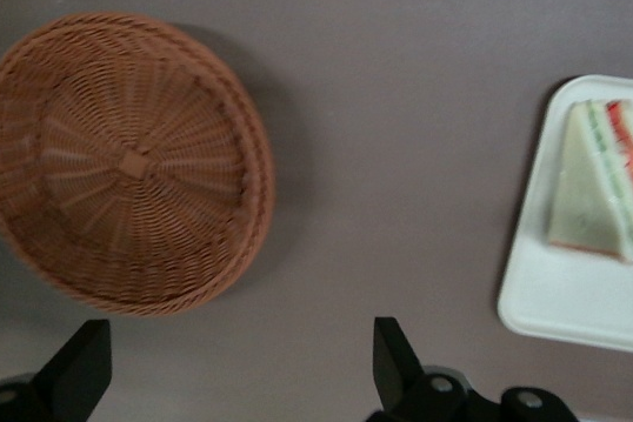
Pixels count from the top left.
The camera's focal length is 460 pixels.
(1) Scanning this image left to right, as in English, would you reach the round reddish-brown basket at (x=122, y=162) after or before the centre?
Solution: before
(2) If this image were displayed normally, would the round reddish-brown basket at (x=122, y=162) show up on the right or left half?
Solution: left
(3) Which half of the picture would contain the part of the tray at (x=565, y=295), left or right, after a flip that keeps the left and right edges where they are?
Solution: right
